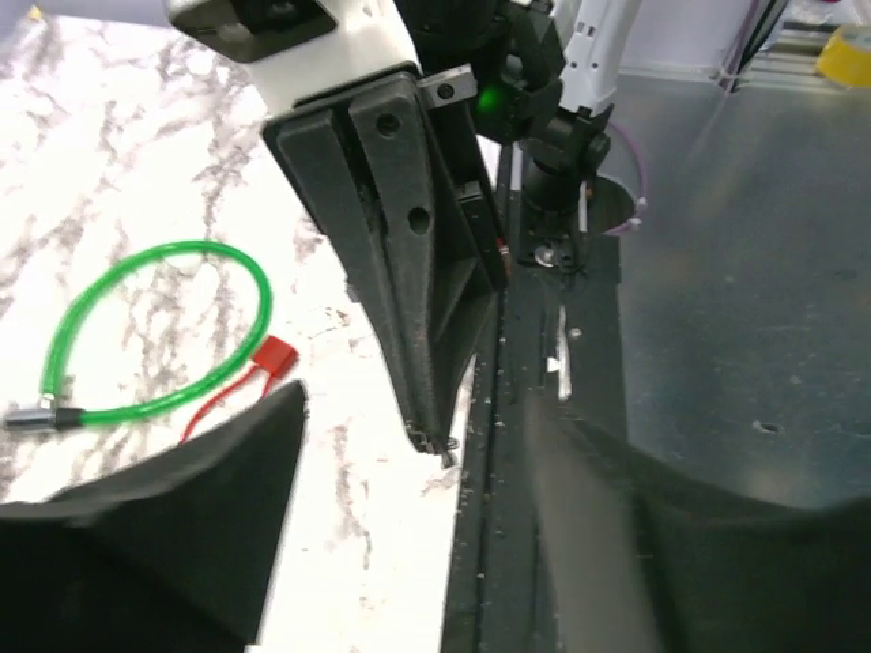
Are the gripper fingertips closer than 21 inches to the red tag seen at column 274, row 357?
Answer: yes
